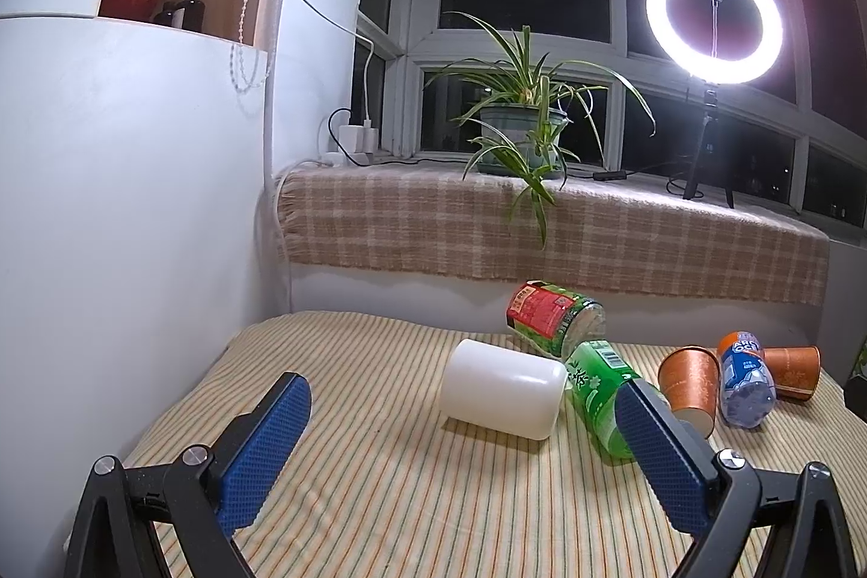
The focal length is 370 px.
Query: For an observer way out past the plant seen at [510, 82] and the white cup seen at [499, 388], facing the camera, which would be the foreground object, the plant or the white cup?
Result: the plant
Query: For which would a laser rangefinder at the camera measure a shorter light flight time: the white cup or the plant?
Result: the white cup
